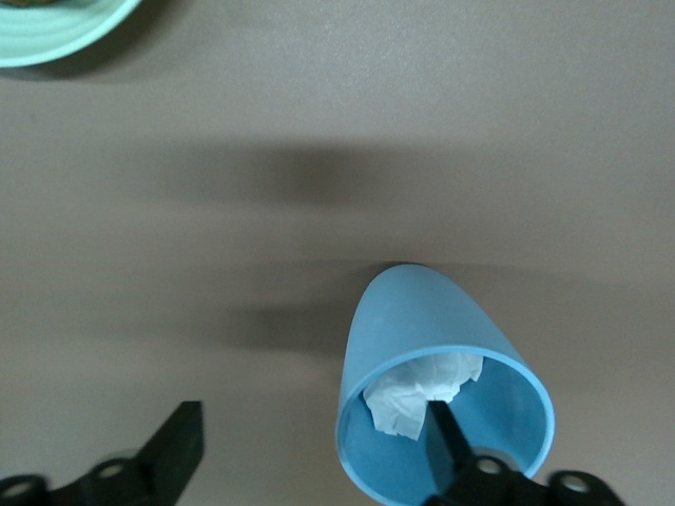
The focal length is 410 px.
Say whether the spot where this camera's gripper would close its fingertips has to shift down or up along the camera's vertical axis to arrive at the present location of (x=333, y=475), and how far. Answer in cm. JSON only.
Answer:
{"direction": "down", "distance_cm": 9.7}

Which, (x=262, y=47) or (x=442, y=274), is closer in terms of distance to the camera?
(x=262, y=47)

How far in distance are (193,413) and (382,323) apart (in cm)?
8.0

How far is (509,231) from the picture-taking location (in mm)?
228

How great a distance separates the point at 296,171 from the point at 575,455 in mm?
276

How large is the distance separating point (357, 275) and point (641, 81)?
0.174m

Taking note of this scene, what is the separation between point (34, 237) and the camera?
0.231 meters

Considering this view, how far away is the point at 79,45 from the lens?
0.552 feet

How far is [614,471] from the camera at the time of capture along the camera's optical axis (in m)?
0.293

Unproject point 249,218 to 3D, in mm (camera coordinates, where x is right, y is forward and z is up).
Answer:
(-51, 226, 22)

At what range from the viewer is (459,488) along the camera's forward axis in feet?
0.316

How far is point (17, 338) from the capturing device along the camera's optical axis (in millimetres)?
256

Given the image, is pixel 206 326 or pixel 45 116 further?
pixel 206 326

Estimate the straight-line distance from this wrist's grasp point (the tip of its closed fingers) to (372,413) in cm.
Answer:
4.1

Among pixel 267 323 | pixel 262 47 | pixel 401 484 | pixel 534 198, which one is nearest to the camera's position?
pixel 401 484

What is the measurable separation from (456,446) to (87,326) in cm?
23.4

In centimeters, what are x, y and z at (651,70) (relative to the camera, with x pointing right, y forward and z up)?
(15.1, 19.8, 9.2)

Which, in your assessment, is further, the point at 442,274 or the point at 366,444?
the point at 442,274

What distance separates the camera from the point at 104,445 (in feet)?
0.943

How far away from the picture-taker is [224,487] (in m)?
0.302

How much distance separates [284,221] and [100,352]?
0.492 feet

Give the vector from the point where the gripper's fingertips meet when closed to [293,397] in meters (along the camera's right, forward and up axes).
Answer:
(-0.021, 0.106, -0.031)

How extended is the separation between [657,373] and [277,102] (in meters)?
0.288

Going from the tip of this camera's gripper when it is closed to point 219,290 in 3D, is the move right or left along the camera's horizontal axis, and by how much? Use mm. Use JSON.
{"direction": "left", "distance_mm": 61}

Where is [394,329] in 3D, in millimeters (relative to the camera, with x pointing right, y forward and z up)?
(21, 159, -28)

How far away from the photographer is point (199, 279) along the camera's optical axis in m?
0.240

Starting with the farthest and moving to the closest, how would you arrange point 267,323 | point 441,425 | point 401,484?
point 267,323 > point 401,484 > point 441,425
